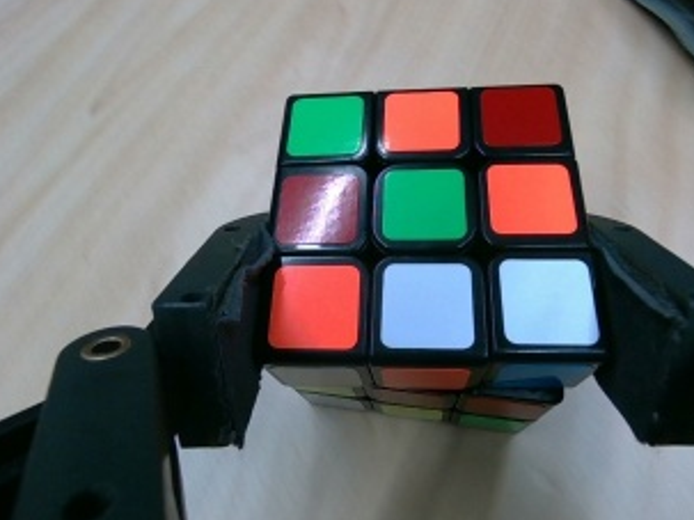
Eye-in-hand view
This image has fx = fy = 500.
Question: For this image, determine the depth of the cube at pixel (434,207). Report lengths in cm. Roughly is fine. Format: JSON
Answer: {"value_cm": 9}

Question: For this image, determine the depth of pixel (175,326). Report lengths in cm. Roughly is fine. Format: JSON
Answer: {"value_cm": 7}

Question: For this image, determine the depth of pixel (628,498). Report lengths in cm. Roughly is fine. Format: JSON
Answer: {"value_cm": 11}

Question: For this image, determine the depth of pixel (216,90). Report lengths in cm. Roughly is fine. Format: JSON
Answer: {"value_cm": 19}

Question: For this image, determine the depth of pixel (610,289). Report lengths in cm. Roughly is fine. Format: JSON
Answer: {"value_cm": 8}

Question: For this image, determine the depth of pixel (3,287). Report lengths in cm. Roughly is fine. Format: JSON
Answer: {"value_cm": 16}

